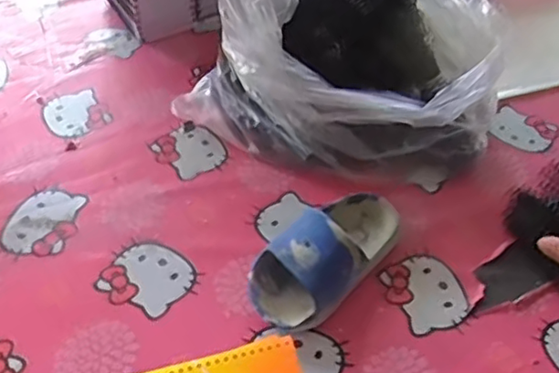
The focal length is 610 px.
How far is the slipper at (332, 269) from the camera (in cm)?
57.9
